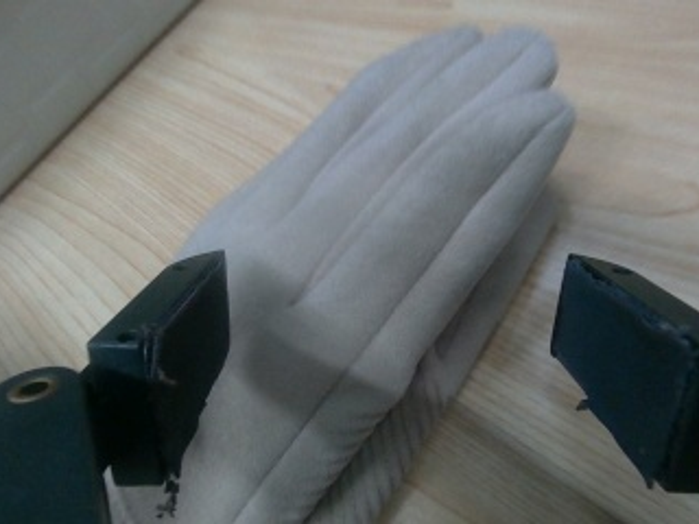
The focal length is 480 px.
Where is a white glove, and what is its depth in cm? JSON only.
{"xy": [365, 230], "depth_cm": 9.2}
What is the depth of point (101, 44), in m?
0.252
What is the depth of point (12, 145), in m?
0.240
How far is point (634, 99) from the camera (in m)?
0.145
